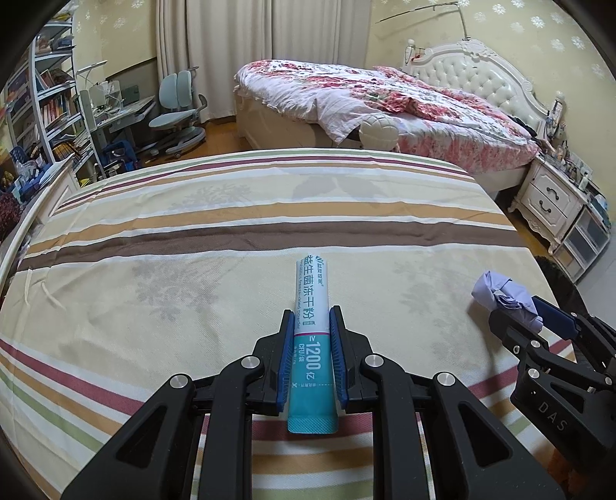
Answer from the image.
Tell me the distance between the surface at column 238, row 299 and the surface at column 206, row 121.
284.5 cm
What distance is the surface at column 399, row 182 from the camera at?
25.8 cm
Calculate the distance from the surface at column 447, row 422 to the surface at column 237, row 179.
27.7 cm
What distance is the surface at column 237, row 179 from the camera at?
25.3 cm
Depth check: which is nearer the camera, the surface at column 416, row 110 or the surface at column 238, row 299?
the surface at column 238, row 299
What is the true 3D distance from the surface at column 159, row 322 to the surface at column 416, row 110?
75.3 cm
Depth estimate for the surface at column 206, row 121, please.
219.2 cm
